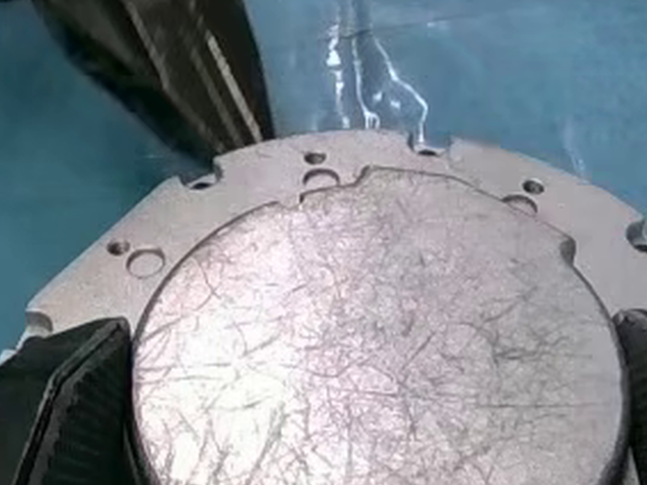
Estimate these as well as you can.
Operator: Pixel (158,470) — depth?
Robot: 0.091 m or so.
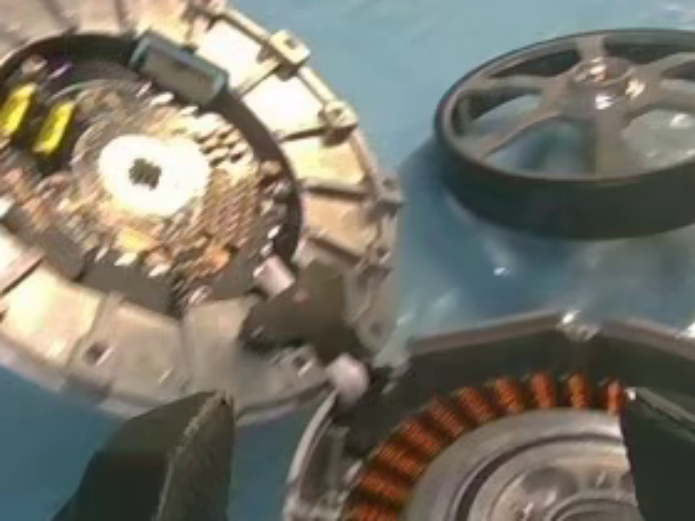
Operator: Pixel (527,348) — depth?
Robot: 0.165 m or so.
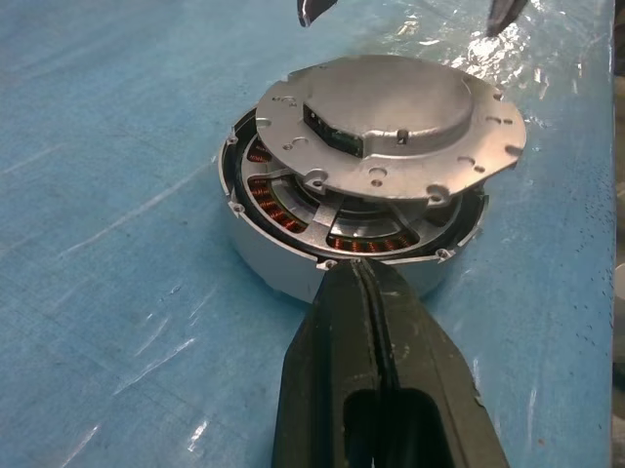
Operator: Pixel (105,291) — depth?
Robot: 0.130 m or so.
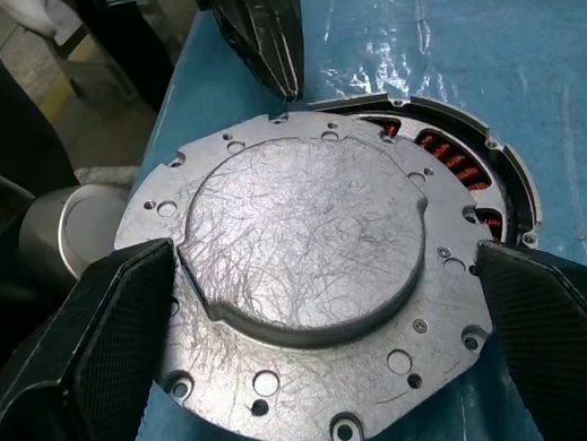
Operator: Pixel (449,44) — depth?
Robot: 0.217 m or so.
